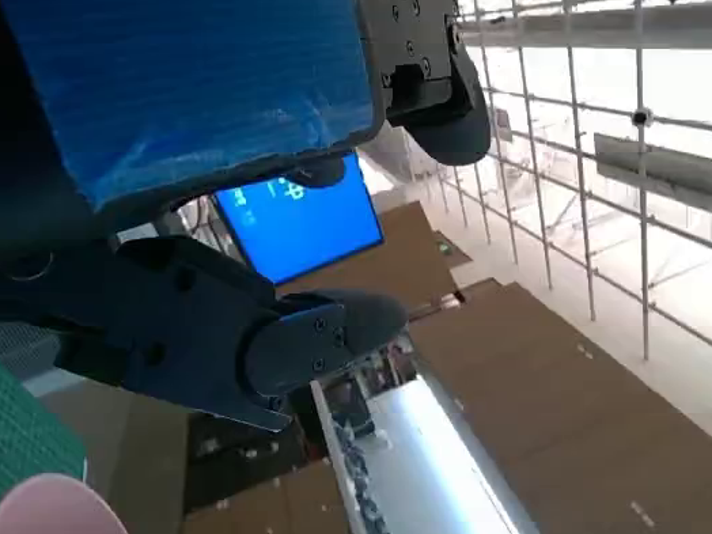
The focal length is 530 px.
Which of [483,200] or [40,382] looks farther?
[483,200]

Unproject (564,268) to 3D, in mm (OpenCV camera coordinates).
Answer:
(1668, 10, 4173)

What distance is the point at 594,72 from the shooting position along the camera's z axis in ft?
11.45

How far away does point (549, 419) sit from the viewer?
267.7cm

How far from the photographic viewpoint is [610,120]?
11.336 feet

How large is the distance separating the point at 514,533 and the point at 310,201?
1.88 m

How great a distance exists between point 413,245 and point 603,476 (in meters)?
1.99

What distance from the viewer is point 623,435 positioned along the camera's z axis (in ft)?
8.14

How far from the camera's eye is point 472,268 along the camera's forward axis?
15.048ft

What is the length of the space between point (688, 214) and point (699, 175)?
0.867 feet

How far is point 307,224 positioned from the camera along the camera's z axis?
1385 mm

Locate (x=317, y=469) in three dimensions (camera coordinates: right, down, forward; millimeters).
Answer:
(-199, 1047, 2728)

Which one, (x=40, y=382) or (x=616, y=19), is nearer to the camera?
(x=40, y=382)

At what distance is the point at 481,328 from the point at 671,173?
58.22 inches

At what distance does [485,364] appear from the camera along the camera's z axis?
3.13 m

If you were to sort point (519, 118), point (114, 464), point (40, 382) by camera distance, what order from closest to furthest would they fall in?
1. point (40, 382)
2. point (114, 464)
3. point (519, 118)

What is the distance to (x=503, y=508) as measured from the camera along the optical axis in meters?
2.43

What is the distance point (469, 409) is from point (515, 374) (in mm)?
369

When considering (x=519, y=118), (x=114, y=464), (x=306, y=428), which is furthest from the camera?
(x=519, y=118)

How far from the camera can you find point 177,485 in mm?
2691

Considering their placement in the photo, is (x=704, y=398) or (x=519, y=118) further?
(x=519, y=118)

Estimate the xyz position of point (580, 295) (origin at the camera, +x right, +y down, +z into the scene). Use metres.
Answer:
(1.686, 0.213, 3.898)

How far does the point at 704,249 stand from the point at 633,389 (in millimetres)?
1031
